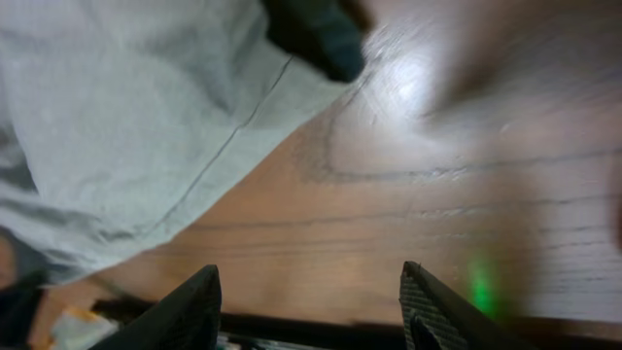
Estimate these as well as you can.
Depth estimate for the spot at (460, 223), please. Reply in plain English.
About 12.9 cm from the camera.
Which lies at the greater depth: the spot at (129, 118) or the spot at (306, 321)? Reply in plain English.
The farther one is the spot at (306, 321).
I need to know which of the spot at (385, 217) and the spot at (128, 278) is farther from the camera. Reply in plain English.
The spot at (128, 278) is deeper.
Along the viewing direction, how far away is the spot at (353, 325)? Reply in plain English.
Estimated at 25.5 cm.
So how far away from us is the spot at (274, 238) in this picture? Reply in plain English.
Maybe 18.9 cm.
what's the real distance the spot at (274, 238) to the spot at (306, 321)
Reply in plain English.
About 14.0 cm.
